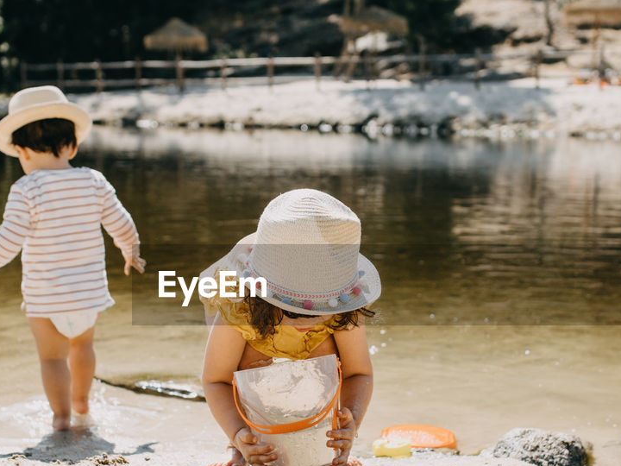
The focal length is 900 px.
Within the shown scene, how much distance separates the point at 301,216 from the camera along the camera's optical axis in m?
2.52

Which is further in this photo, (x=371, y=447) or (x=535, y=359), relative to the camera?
(x=535, y=359)

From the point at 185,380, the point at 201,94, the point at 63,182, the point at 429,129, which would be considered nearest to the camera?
the point at 63,182

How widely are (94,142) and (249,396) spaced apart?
18737 millimetres

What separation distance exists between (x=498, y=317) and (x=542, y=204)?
513 cm

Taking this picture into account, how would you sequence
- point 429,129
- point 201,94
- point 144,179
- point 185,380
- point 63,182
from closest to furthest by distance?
1. point 63,182
2. point 185,380
3. point 144,179
4. point 429,129
5. point 201,94

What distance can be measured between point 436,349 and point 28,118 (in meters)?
2.72

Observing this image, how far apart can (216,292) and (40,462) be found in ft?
4.01

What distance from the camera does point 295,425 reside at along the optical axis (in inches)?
104

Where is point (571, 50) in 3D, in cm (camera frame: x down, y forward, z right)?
(-575, 2881, 824)

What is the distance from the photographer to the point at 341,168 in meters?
14.6

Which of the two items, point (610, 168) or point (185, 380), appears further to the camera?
point (610, 168)

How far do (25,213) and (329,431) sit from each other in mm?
1790

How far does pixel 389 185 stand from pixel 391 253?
185 inches

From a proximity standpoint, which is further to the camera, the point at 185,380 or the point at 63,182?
the point at 185,380

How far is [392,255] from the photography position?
796 cm

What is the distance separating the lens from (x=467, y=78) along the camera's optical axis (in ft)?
94.0

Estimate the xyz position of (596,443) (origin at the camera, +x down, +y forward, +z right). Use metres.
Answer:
(0.94, 3.99, 1.28)

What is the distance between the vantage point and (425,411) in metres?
4.37

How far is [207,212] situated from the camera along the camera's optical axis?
1011 cm

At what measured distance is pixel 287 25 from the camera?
124 ft

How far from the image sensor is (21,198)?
12.3 ft

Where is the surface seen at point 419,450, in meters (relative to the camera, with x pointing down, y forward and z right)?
(0.93, 3.80, 0.47)
